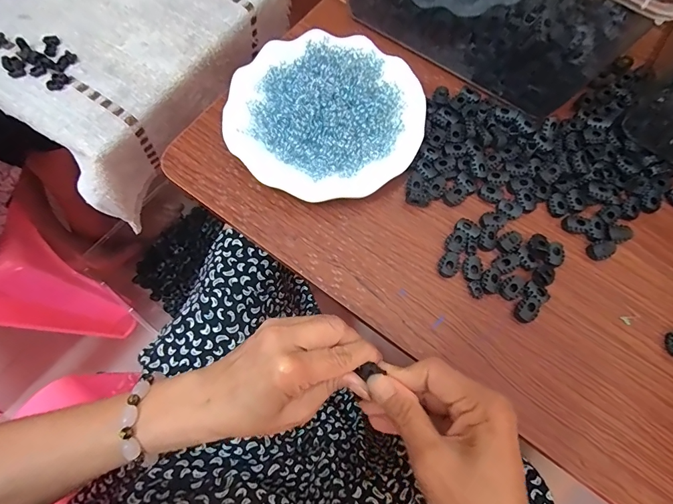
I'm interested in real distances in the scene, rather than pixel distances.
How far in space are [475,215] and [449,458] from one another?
0.721ft

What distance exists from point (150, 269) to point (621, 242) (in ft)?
2.698

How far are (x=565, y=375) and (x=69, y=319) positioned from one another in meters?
0.703

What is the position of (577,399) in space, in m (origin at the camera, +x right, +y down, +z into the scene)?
(0.194, 0.119, 0.305)

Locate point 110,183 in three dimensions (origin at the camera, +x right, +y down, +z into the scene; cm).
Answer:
(-24.8, -7.5, 41.6)

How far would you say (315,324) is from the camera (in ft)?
0.837

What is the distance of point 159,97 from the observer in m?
0.420

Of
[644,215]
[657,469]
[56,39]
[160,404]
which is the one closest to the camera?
[160,404]

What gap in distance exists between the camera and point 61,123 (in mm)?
397

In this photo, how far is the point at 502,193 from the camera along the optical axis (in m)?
0.354

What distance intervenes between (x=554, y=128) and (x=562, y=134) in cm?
1.0

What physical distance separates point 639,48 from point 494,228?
0.299 metres

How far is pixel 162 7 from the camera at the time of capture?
17.81 inches

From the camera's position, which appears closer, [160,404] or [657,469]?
[160,404]

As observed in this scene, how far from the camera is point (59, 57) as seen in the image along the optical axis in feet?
1.381

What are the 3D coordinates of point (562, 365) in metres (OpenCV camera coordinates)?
(0.187, 0.094, 0.313)

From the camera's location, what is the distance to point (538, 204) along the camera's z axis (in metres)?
0.364

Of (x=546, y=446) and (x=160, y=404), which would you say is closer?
(x=160, y=404)

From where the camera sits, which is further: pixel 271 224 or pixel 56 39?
pixel 56 39

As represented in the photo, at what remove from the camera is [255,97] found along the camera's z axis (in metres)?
0.364

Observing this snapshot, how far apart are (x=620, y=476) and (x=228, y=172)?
16.35 inches

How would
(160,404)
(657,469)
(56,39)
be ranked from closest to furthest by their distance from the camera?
1. (160,404)
2. (657,469)
3. (56,39)

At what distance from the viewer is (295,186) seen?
0.338 meters
